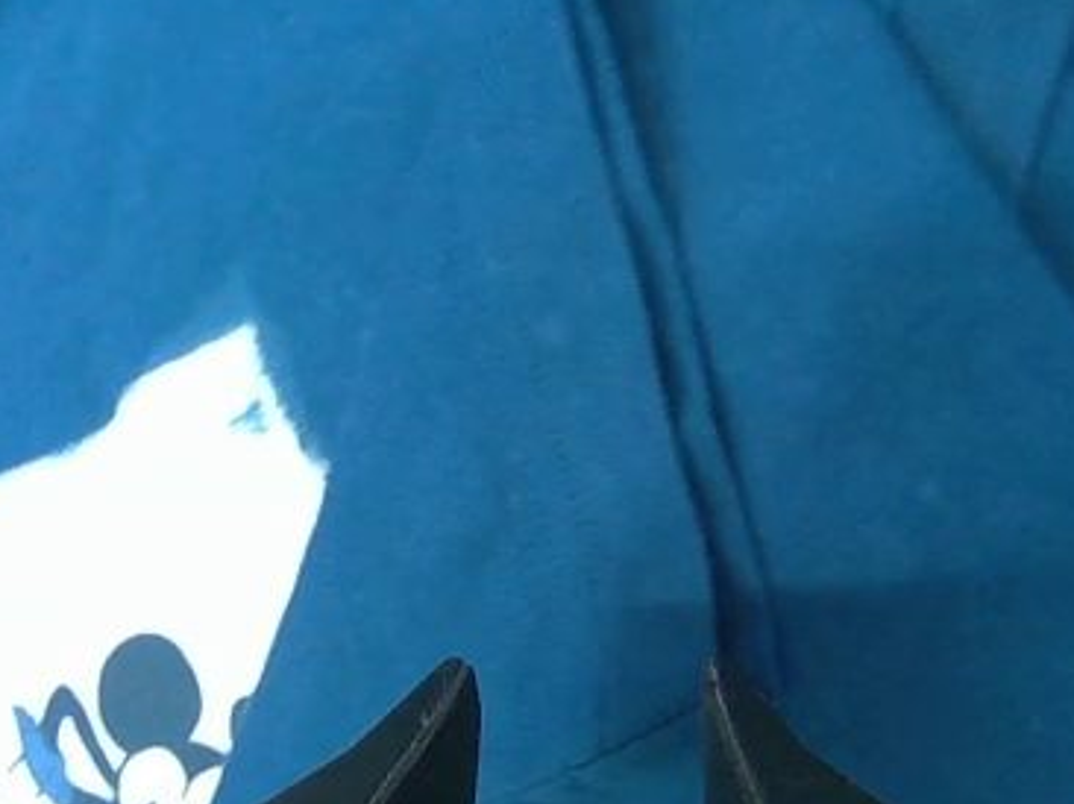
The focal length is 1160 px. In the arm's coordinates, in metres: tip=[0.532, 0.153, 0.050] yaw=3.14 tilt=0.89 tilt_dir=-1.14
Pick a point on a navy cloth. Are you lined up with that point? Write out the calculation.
Navy cloth: pixel (755, 242)
Where the gripper would land if lowered vertically: (667, 651)
Offset right in the picture ≈ 0.014 m
Offset up in the picture ≈ 0.059 m
Picture right, in the arm's axes = (cos(yaw), sin(yaw)) = (cos(3.14), sin(3.14)) = (-1.000, 0.002)
Picture up, in the arm's axes = (-sin(yaw), cos(yaw)) = (-0.002, -1.000)
Move = offset right · picture right + offset up · picture up = 0.014 · (-1.000, 0.002) + 0.059 · (-0.002, -1.000) = (-0.014, -0.059) m
Goal = tip + move = (0.532, 0.153) + (-0.014, -0.059) = (0.518, 0.094) m
Length of the move = √((-0.014)² + (-0.059)²) = 0.061 m
Lined up (within 0.02 m)? 0.061 ≥ 0.02, so no
